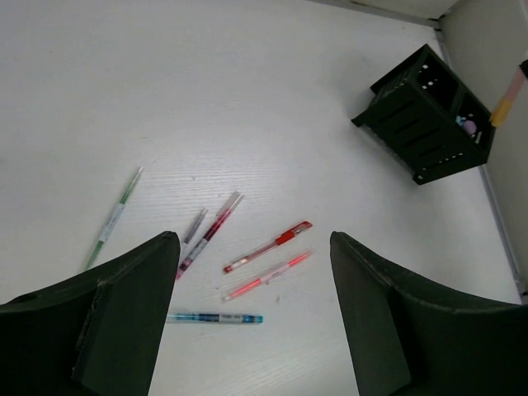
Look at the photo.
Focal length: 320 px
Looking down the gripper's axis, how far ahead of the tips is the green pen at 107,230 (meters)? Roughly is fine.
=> Around 0.13 meters forward.
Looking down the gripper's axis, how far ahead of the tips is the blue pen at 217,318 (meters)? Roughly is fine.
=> Around 0.06 meters forward.
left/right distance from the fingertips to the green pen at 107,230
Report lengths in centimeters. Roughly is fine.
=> It comes to 18 centimeters left.
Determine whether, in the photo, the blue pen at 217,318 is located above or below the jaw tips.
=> In the photo, the blue pen at 217,318 is below the jaw tips.
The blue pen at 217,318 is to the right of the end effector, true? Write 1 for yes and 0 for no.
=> 0
